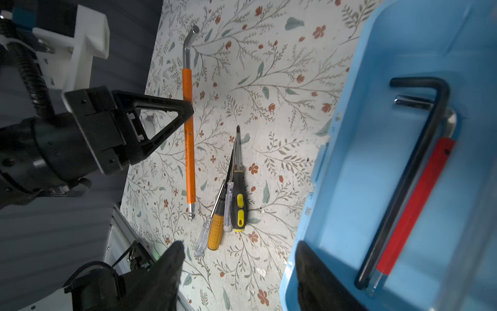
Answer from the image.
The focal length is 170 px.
(1) Q: how far are the fingertips from the screwdrivers at pixel [228, 205]?
Solution: approx 183 millimetres
(2) how far do I still have to push forward to be even with the black hex key at pixel [403, 175]
Solution: 72 millimetres along the approach axis.
(3) Horizontally speaking, is the black hex key at pixel [403, 175] right of the tool tip? Write 1 for yes and 0 for no.
Solution: 1
